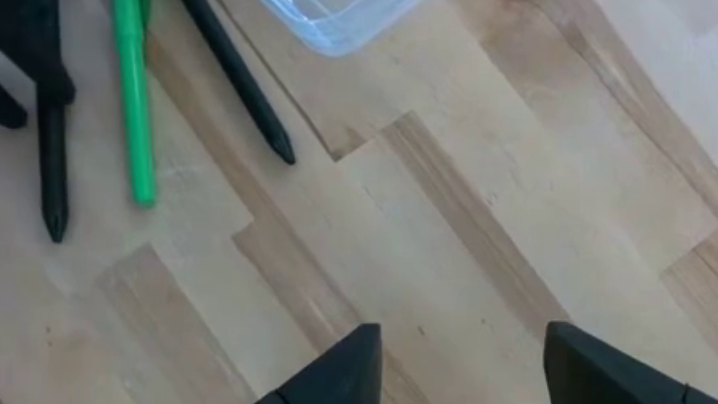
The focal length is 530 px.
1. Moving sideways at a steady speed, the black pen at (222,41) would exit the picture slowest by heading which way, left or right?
Right
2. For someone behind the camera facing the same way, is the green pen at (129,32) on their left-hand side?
Yes
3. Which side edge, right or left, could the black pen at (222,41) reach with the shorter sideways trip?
Left
